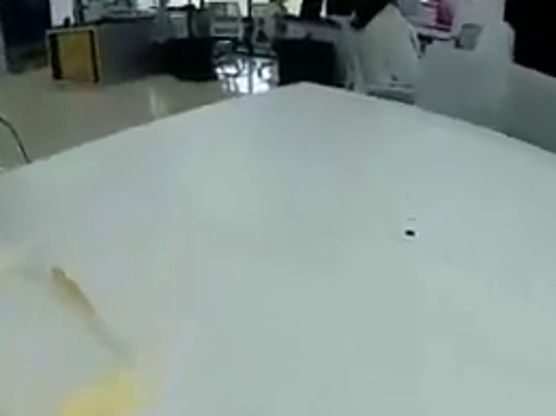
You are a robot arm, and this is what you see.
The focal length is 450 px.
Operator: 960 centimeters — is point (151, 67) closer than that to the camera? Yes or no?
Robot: yes
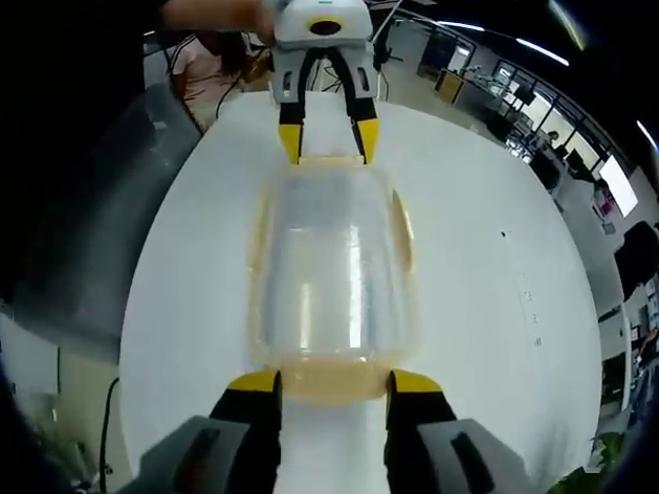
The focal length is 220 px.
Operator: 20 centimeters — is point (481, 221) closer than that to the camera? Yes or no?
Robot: no
